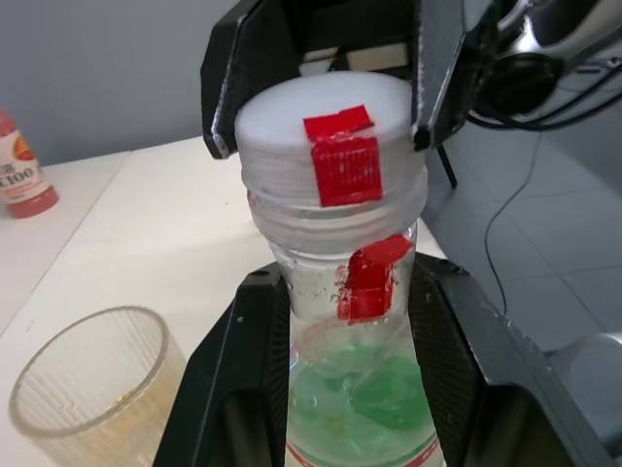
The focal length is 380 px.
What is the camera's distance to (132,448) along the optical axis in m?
0.163

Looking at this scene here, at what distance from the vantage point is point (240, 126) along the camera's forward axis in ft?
0.227

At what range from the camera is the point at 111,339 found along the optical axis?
200 mm

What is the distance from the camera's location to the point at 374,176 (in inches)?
2.47

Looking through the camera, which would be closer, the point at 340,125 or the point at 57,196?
the point at 340,125

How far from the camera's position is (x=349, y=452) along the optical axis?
0.103 m

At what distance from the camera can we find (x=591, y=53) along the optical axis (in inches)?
9.89

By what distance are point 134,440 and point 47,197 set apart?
1.604 feet

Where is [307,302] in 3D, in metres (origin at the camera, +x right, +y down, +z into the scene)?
(-0.001, 0.015, 0.085)

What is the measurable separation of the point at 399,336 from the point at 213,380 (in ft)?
0.162

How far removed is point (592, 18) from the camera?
23.6 cm

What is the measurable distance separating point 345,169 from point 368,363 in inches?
2.22

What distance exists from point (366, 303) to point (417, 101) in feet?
0.132

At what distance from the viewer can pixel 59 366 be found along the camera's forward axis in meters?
0.189

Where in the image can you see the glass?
(88, 390)

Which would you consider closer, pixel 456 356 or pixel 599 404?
pixel 456 356

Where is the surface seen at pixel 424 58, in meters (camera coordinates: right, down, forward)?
(0.020, -0.031, 0.067)

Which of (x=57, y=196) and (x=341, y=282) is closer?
(x=341, y=282)
